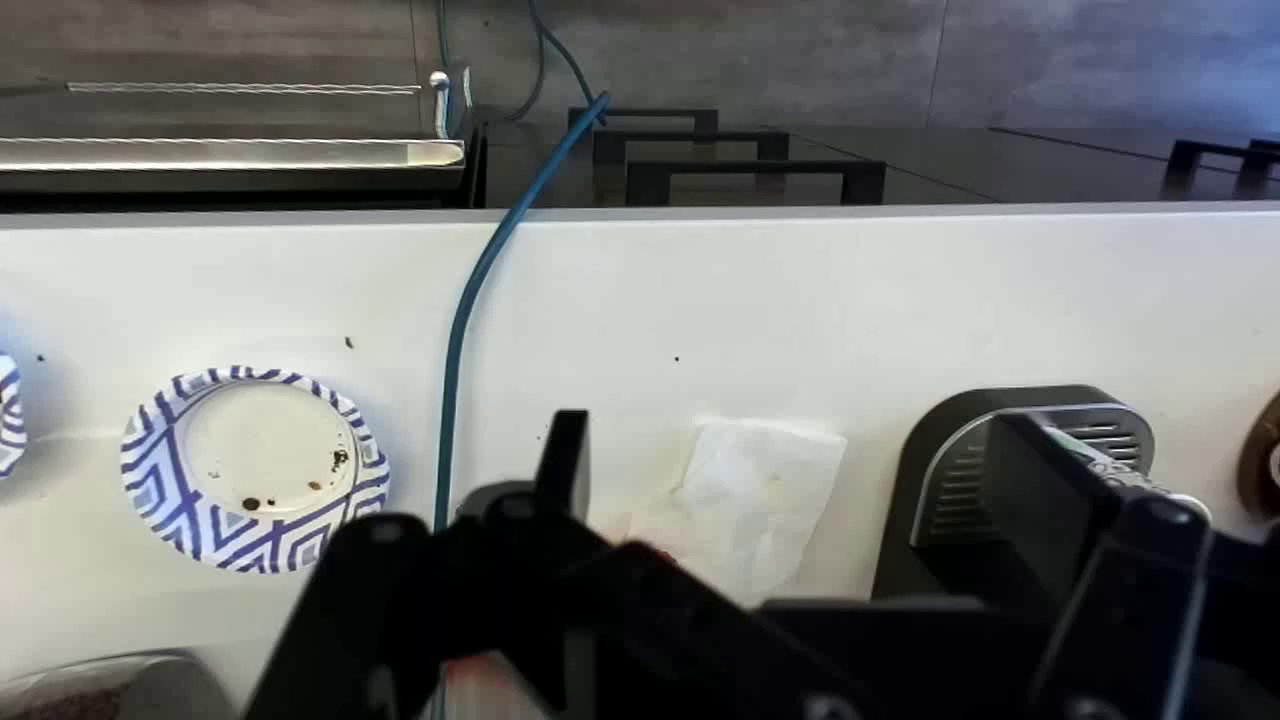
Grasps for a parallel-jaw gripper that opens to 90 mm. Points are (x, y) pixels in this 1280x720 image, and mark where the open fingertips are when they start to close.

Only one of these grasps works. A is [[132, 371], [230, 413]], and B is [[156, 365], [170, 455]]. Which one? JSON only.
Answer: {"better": "A", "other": "finger_hits_object"}

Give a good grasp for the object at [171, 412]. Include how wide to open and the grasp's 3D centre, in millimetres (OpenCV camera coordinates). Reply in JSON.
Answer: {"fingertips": [[128, 397], [195, 429]], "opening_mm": 42, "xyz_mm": [-303, 32, 460]}

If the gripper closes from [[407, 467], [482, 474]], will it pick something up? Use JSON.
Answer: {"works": false, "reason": "off_balance"}

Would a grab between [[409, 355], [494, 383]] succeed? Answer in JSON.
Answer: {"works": true}

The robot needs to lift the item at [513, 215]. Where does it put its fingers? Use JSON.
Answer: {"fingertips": [[428, 345], [479, 357]]}

